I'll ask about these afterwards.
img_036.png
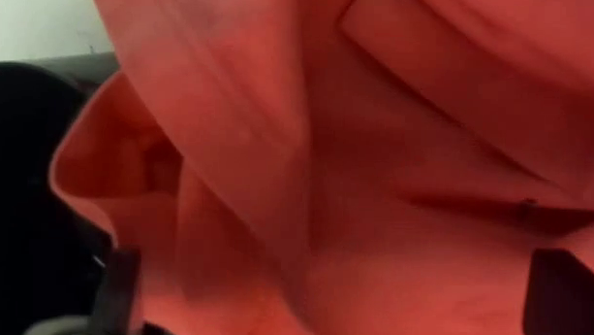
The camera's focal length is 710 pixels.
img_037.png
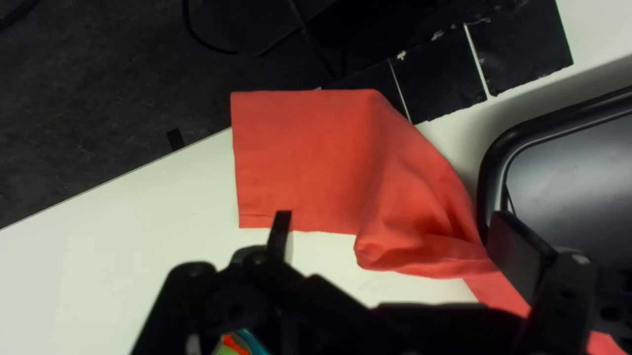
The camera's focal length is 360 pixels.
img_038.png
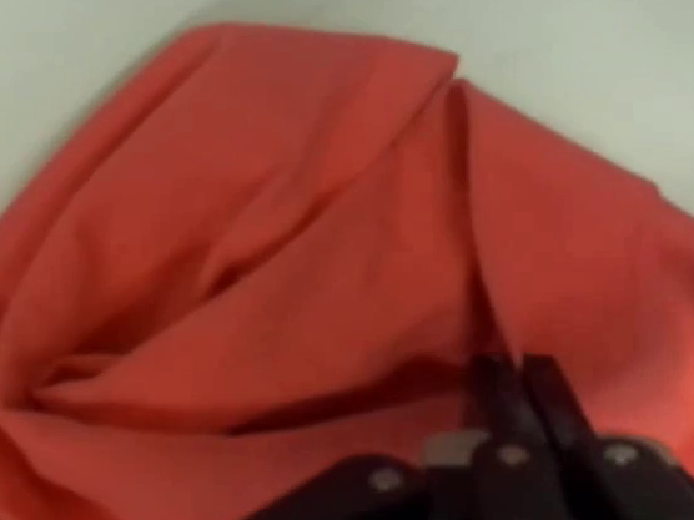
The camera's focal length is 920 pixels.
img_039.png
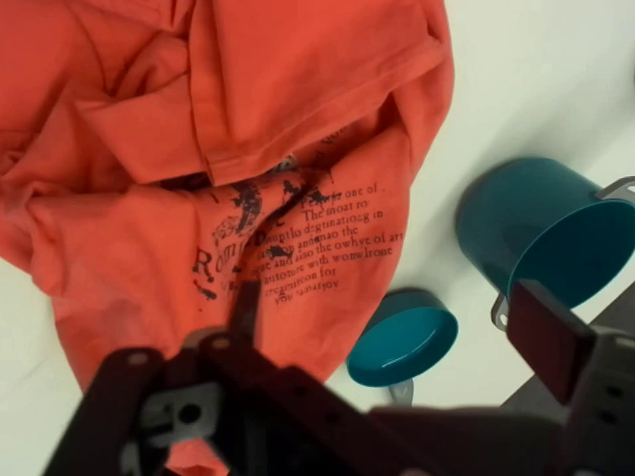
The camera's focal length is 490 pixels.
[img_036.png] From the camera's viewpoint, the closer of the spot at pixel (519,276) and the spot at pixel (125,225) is the spot at pixel (125,225).
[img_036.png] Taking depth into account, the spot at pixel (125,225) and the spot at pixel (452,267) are 0.087 m apart.
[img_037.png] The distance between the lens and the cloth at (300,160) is 0.273 m.
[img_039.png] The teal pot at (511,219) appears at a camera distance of 0.375 m.
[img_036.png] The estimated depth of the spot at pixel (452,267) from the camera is 0.194 m.
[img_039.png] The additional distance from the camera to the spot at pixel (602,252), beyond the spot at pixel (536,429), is 0.316 m.
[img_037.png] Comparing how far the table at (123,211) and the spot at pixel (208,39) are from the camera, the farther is the spot at pixel (208,39).
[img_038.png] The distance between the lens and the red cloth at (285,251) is 0.164 m.
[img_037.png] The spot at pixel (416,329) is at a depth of 0.085 m.
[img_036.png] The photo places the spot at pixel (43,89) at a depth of 0.226 m.
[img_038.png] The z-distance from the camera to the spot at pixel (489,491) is 0.116 m.
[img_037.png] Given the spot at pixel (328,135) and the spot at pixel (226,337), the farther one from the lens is the spot at pixel (226,337).
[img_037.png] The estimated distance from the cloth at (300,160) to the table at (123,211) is 0.174 m.
